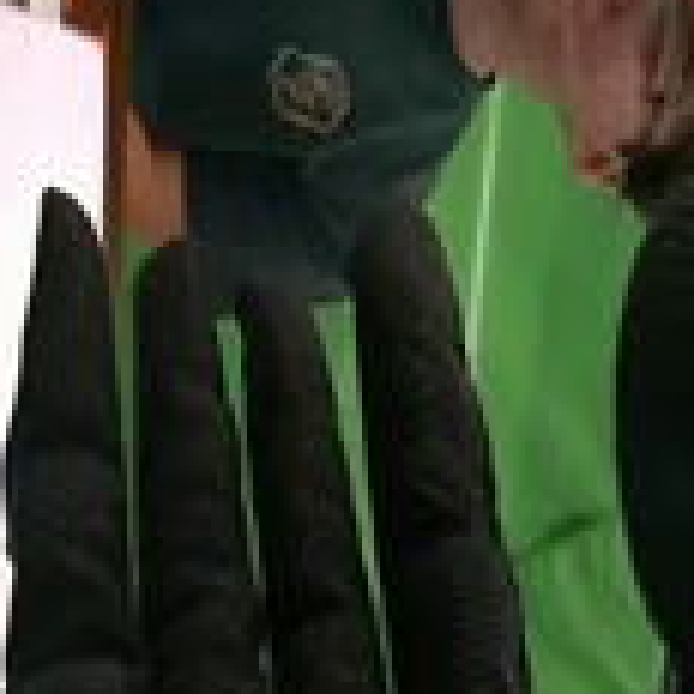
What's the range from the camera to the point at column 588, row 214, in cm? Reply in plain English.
Relative to the camera, the point at column 588, row 214 sits at a depth of 135.1 cm.
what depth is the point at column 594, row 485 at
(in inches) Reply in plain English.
From the viewpoint of this photo, the point at column 594, row 485 is 54.9 in away.
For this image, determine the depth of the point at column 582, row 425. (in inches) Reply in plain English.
From where the picture was taken, the point at column 582, row 425 is about 54.6 in away.
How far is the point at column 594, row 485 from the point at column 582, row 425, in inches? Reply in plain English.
The point at column 594, row 485 and the point at column 582, row 425 sit about 2.9 in from each other.
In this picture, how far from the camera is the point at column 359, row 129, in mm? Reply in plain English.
The range from the camera to the point at column 359, row 129 is 688 mm.
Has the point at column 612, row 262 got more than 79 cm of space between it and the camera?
Yes
